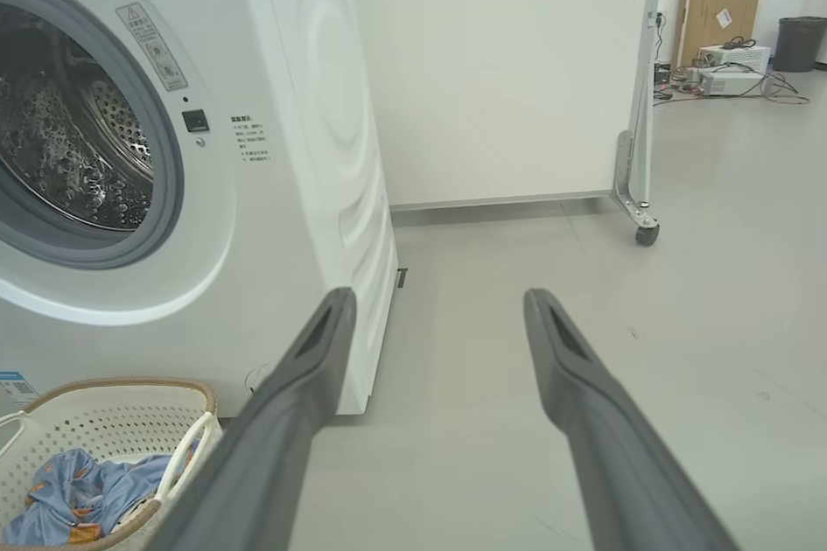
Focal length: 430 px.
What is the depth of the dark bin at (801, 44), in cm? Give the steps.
Real size ≈ 21.7 cm
Edge pixels: (777, 40), (819, 47)
Size in pixels = √((819 - 777)² + (47 - 40)²) = 43 px
Distance from the camera = focal length · real size / size in pixels = 430 · 21.7 / 43 = 217.0 cm
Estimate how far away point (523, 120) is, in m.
1.030
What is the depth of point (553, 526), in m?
0.510
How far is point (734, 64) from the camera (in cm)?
226.1
